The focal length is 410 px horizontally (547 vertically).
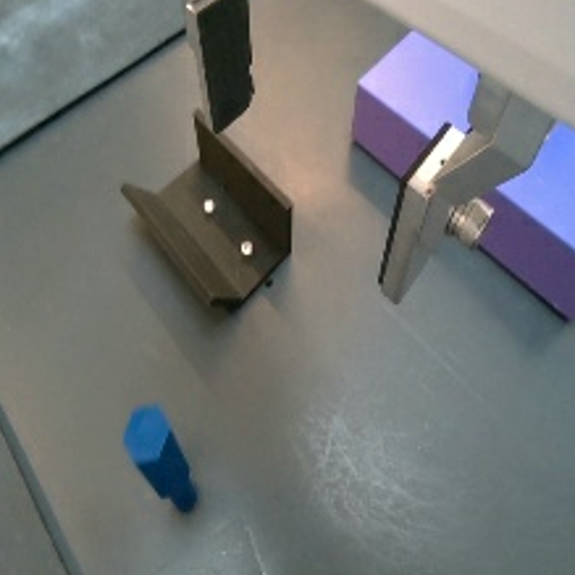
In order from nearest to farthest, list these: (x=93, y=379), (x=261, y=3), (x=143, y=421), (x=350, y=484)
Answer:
(x=143, y=421) → (x=350, y=484) → (x=93, y=379) → (x=261, y=3)

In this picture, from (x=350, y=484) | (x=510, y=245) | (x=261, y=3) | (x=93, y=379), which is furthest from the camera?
(x=261, y=3)

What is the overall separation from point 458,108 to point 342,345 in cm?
19.0

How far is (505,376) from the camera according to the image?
315mm

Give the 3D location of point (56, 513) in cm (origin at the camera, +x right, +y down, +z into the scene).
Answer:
(-15.4, 11.3, 27.3)

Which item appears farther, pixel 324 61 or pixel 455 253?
pixel 324 61

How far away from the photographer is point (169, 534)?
269 mm

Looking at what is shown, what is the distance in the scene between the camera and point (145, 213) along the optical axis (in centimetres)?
32.9

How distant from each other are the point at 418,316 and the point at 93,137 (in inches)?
13.63

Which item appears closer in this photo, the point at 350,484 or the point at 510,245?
the point at 350,484

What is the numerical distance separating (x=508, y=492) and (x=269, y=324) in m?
0.191

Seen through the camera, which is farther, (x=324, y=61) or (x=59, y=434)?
(x=324, y=61)

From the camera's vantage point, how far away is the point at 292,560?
0.865 feet

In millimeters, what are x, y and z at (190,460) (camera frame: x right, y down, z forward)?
(-68, 91, 288)

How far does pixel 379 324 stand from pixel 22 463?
273 mm

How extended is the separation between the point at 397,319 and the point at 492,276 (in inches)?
3.62

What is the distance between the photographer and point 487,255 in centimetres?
36.1

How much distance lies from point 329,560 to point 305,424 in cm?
6.8

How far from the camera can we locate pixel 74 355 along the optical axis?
0.318 metres

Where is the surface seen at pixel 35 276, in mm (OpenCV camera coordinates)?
(-217, -7, 348)

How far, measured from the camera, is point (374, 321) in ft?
1.095

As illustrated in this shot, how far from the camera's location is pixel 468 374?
0.316 metres

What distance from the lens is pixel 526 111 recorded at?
0.077 meters
